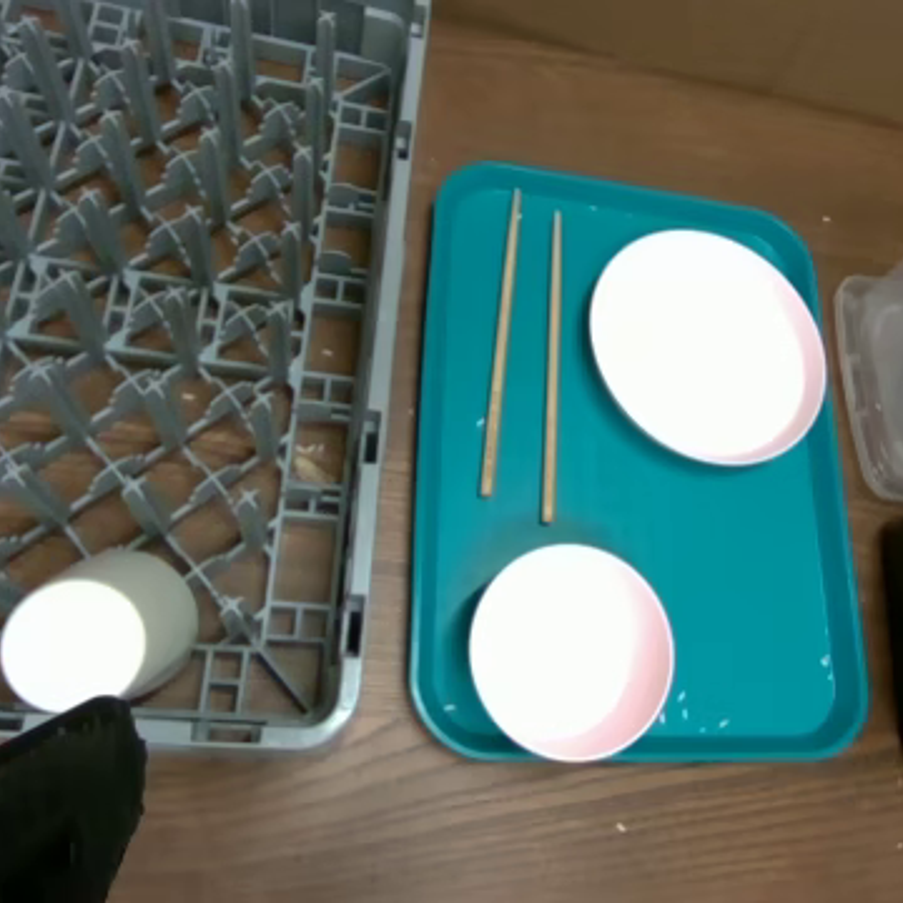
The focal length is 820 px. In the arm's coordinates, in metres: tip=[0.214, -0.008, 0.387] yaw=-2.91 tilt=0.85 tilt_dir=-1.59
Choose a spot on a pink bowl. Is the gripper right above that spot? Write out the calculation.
Pink bowl: pixel (573, 653)
Spot straight below the gripper: (332, 755)
Offset right in the image ≈ 0.131 m
Offset up in the image ≈ 0.059 m
Image right, in the arm's axes = (cos(yaw), sin(yaw)) = (cos(-2.91), sin(-2.91)) = (-0.973, -0.230)
Image up, in the arm's axes = (-sin(yaw), cos(yaw)) = (0.230, -0.973)
Move = offset right × image right + offset up × image up = 0.131 × (-0.973, -0.230) + 0.059 × (0.230, -0.973) = (-0.114, -0.088) m
Goal = tip + move = (0.214, -0.008) + (-0.114, -0.088) = (0.100, -0.096) m
Distance to move = √((-0.114)² + (-0.088)²) = 0.144 m
Lined up (within 0.02 m)? 0.144 ≥ 0.02, so no
